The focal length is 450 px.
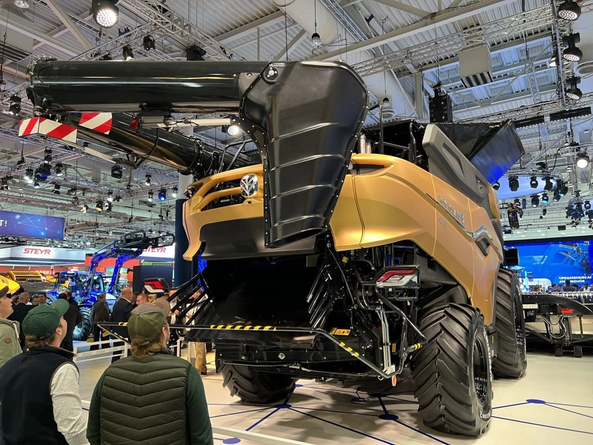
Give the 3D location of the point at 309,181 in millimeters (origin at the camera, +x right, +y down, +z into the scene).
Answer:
(82, -254, 2834)

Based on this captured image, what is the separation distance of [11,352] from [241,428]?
2012 millimetres

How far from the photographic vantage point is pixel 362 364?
389 cm

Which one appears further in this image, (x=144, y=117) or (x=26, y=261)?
(x=26, y=261)

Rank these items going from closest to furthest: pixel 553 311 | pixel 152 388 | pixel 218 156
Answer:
pixel 152 388 → pixel 218 156 → pixel 553 311

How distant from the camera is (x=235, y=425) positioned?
13.8 feet

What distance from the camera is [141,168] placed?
1762 centimetres

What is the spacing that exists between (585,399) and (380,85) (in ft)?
24.7

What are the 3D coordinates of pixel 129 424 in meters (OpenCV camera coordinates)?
(-0.74, 0.90, 2.02)

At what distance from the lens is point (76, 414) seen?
89.1 inches

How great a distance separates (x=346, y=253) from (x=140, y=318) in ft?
6.21

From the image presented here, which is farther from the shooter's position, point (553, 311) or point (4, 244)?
point (4, 244)

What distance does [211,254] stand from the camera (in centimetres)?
392

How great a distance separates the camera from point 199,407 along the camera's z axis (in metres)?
2.06

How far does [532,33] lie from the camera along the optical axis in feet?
33.5

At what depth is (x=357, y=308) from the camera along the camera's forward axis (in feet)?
11.6

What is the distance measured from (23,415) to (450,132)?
4.76 metres

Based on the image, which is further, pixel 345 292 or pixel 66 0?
pixel 66 0

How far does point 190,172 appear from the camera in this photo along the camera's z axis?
4.45 metres

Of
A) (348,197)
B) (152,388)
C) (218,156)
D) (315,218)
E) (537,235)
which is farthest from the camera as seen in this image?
(537,235)

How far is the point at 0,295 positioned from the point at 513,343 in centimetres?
603

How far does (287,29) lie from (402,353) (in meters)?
8.25

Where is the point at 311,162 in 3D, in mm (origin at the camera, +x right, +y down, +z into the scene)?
(92, -378, 2861)
